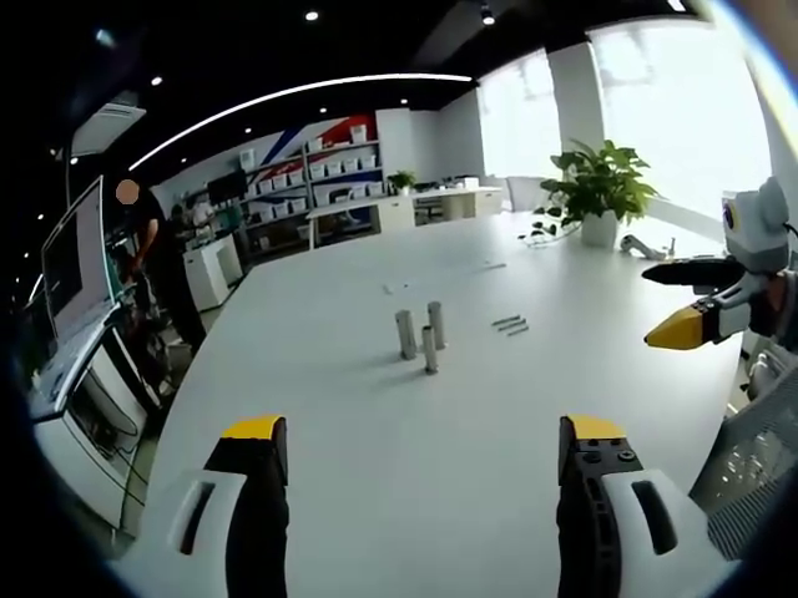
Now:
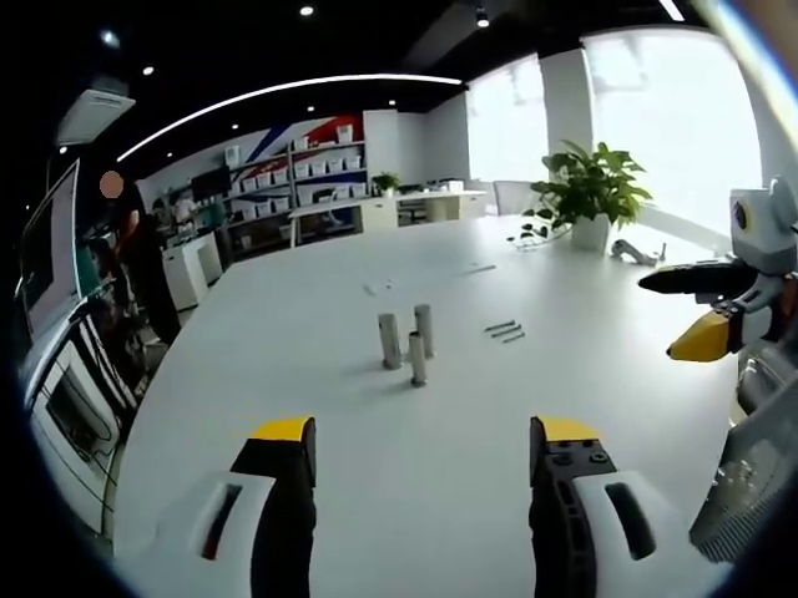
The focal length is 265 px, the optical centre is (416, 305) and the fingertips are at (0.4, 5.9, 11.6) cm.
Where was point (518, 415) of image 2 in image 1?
[524, 405]
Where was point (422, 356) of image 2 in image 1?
[433, 347]
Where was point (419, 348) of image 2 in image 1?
[431, 340]
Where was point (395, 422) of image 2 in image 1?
[408, 412]
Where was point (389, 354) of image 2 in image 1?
[406, 346]
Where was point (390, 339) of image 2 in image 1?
[407, 333]
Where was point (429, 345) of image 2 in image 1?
[441, 338]
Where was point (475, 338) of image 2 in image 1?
[484, 332]
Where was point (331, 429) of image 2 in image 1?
[343, 420]
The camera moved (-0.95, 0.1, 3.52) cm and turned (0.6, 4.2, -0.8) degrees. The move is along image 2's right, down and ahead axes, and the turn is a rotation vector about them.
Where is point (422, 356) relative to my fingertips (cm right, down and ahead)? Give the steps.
Match in image 1: (433, 347)
Lens distortion: small
Corrected for the turn = (433, 347) rotated by (-0.6, -4.2, 0.8) degrees = (413, 350)
Parallax in x = 413 - 422 = -9 px, too small to triangulate
Depth ≈ 26.6 cm
Right of the camera = (x - centre x) * depth / focal length = (422 - 416) * 26.6 / 265 = 0.6 cm
Down from the camera = (y - centre y) * depth / focal length = (356 - 305) * 26.6 / 265 = 5.1 cm
From the fingertips = (right, down, depth) - fingertips = (0.6, 5.1, 26.6) - (0.4, 5.9, 11.6) = (0.2, -0.8, 15.0) cm
Is that point where the fingertips would close? no
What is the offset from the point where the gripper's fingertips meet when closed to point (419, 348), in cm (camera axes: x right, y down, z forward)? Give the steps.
Match in image 1: (431, 340)
Lens distortion: small
Corrected for the turn = (431, 340) rotated by (-0.6, -4.2, 0.8) degrees = (411, 343)
Parallax in x = 411 - 419 = -8 px, too small to triangulate
Depth ≈ 26.1 cm
Right of the camera = (x - centre x) * depth / focal length = (419 - 416) * 26.1 / 265 = 0.3 cm
Down from the camera = (y - centre y) * depth / focal length = (348 - 305) * 26.1 / 265 = 4.2 cm
From the fingertips = (right, down, depth) - fingertips = (0.3, 4.2, 26.1) - (0.4, 5.9, 11.6) = (-0.1, -1.7, 14.5) cm
Is that point where the fingertips would close? no
